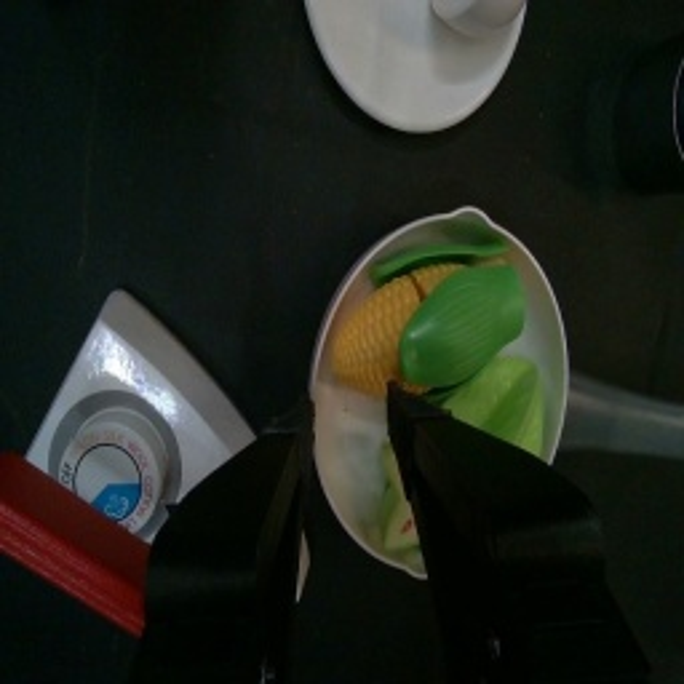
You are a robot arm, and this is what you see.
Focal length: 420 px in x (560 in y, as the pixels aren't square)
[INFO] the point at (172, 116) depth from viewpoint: 7.9 in
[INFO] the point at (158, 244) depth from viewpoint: 8.1 in
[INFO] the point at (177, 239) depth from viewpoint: 8.2 in
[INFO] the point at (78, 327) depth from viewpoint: 8.1 in
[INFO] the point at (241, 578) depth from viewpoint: 2.7 in
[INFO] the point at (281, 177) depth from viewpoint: 8.4 in
